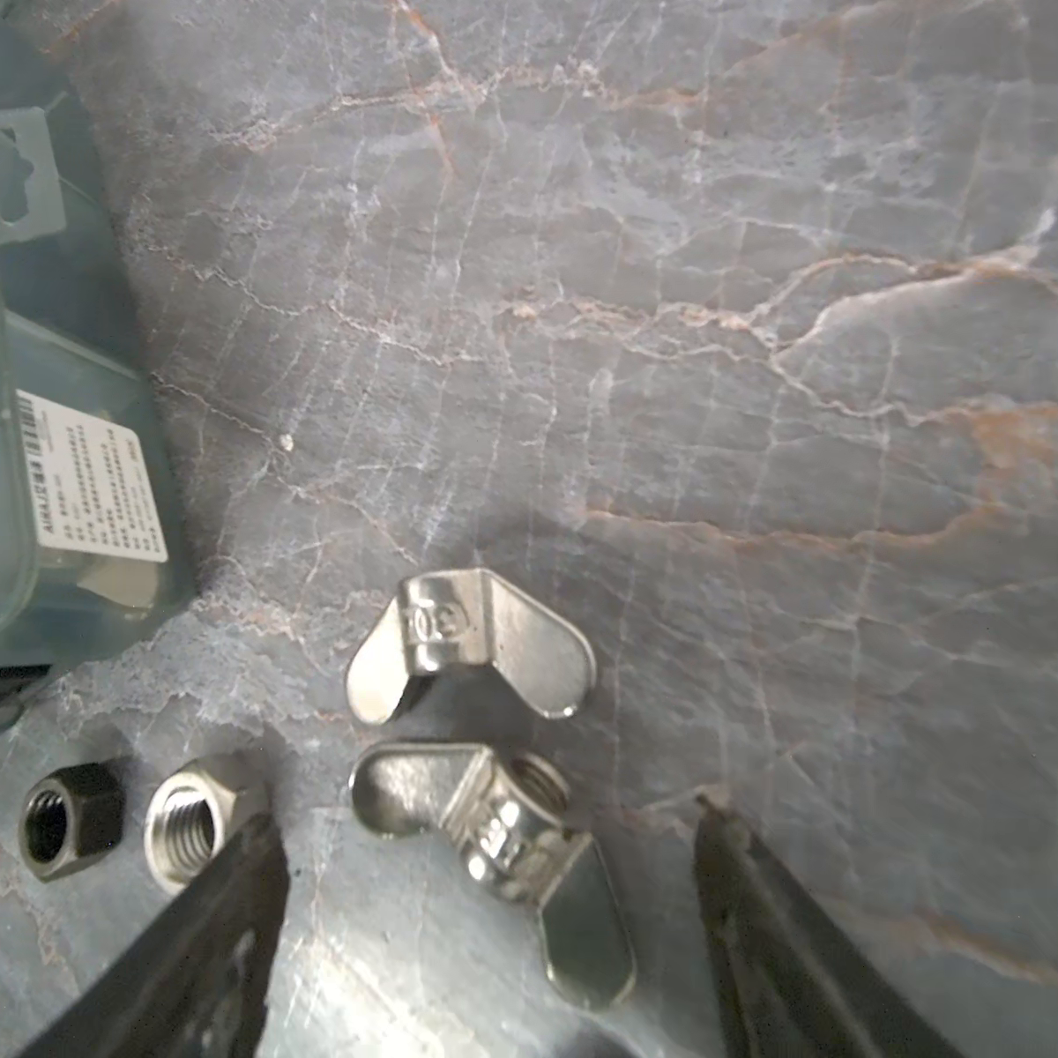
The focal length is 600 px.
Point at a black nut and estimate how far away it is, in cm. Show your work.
Pixel: (70, 821)
Edges: (20, 834), (124, 805)
Apparent span = √((124 - 20)² + (834 - 805)²) = 108 px
True span ≈ 2.4 cm
Depth = focal length · true span / apparent span = 600 · 2.4 / 108 = 13.3 cm
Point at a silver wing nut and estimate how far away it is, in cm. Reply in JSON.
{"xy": [502, 830], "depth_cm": 9.6}
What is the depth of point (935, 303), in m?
0.101
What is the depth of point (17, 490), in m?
0.110
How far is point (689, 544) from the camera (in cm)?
10.8
